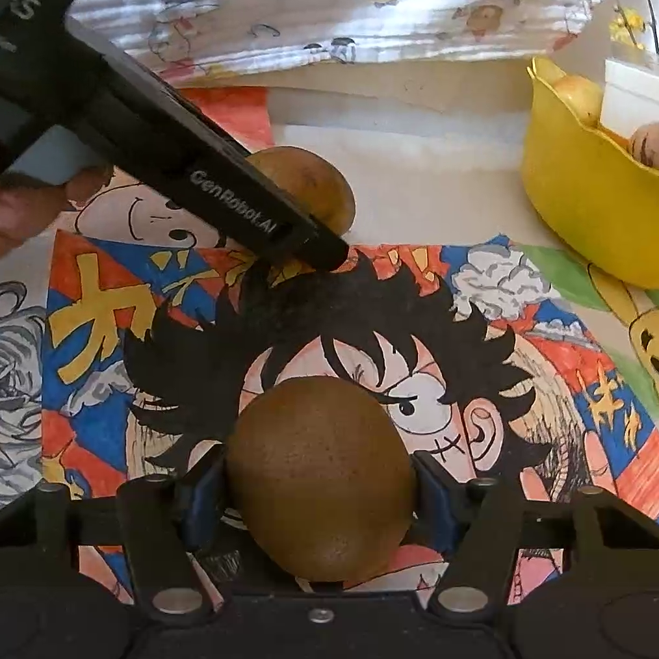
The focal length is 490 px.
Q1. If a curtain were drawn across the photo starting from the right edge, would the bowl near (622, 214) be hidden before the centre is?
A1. yes

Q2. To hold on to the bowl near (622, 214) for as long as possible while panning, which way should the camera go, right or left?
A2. right

